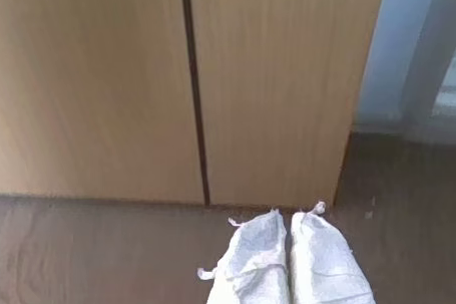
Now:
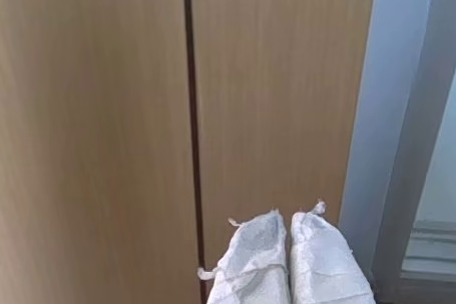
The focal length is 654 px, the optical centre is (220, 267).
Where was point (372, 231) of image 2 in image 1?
[402, 64]
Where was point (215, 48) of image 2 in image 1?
out of view
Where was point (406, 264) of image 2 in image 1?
[440, 98]
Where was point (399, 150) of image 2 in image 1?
out of view
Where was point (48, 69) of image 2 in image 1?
out of view
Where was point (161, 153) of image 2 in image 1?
out of view
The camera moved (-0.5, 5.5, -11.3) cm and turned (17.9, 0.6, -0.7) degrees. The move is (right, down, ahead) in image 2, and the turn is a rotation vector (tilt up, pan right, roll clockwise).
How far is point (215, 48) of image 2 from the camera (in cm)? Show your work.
Match in image 1: out of view, so can't triangulate
Estimated depth ≈ 58.1 cm
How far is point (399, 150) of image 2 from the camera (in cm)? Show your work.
Match in image 1: out of view, so can't triangulate
Estimated depth ≈ 77.7 cm
